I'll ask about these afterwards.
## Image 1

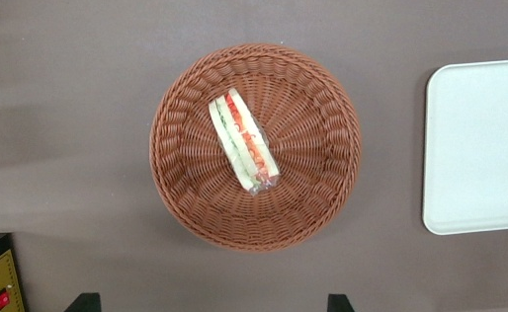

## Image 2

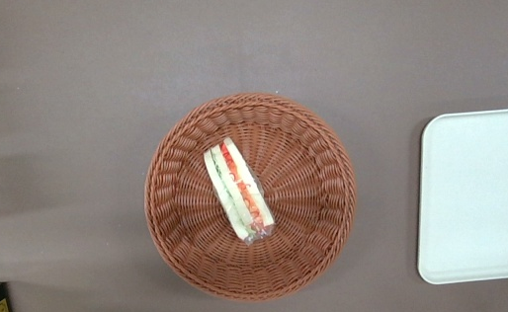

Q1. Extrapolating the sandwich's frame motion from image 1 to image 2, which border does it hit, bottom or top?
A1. Bottom

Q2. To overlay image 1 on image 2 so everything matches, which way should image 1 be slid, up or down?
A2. Down

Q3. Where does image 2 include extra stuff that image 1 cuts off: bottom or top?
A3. Top

